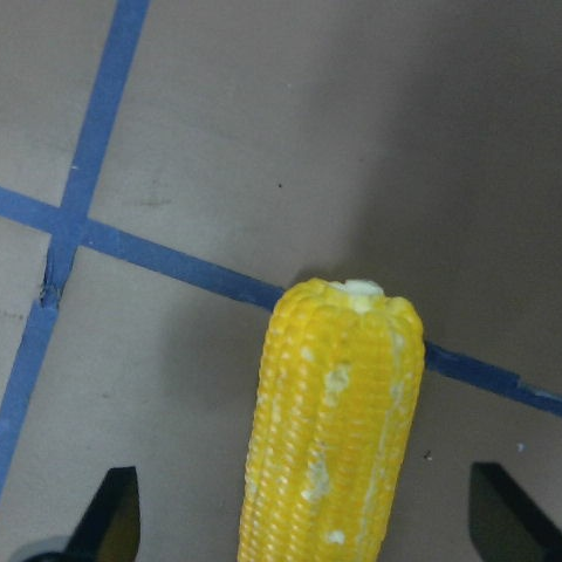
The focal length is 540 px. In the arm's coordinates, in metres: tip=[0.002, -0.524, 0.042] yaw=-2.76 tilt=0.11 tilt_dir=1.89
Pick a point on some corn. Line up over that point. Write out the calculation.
Corn: pixel (336, 422)
Spot straight below the gripper: (298, 471)
Gap right in the picture ≈ 0.010 m
Gap up in the picture ≈ 0.017 m
Picture right, in the arm's axes = (cos(yaw), sin(yaw)) = (cos(-2.76), sin(-2.76)) = (-0.928, -0.372)
Picture up, in the arm's axes = (-sin(yaw), cos(yaw)) = (0.372, -0.928)
Move = gap right × picture right + gap up × picture up = 0.010 × (-0.928, -0.372) + 0.017 × (0.372, -0.928) = (-0.003, -0.019) m
Goal = tip + move = (0.002, -0.524) + (-0.003, -0.019) = (-0.001, -0.543) m
Distance to move = √((-0.003)² + (-0.019)²) = 0.019 m
Lined up before moving (within 0.02 m)? 0.019 < 0.02, so yes
